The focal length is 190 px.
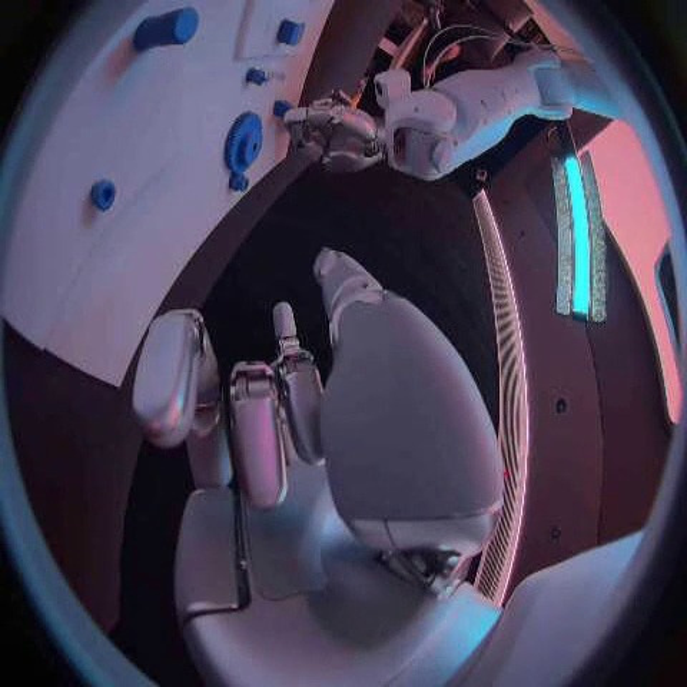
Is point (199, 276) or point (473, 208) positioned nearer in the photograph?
point (199, 276)

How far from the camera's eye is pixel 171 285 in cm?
16.7

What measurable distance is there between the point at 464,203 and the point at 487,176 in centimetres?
67.6

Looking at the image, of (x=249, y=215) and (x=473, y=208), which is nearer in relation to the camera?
(x=249, y=215)

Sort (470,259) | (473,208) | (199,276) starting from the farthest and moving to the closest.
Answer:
(473,208) > (470,259) > (199,276)

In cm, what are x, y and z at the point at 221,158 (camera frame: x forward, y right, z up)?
(14.8, -12.7, 16.1)

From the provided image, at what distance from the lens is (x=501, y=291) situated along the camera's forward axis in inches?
50.96

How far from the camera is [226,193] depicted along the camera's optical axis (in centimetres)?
19.6

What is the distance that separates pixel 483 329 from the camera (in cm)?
114.8

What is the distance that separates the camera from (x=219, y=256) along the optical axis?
0.267 metres

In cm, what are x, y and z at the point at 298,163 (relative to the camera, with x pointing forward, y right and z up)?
(38.8, -9.8, 35.1)

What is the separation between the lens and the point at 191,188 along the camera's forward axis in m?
0.132

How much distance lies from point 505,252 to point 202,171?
2.196 metres

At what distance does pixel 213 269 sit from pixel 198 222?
0.105m

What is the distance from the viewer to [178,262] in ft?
0.543

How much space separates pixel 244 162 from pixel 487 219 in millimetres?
2558

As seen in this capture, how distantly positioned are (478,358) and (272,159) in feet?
4.338

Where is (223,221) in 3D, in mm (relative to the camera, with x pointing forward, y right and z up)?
(227, -164, 140)

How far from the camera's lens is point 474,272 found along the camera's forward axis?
1.312m

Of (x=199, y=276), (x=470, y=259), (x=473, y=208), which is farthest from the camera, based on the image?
(x=473, y=208)

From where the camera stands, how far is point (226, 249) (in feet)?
0.914

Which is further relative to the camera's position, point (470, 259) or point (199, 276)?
point (470, 259)

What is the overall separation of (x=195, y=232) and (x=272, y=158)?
17.7cm
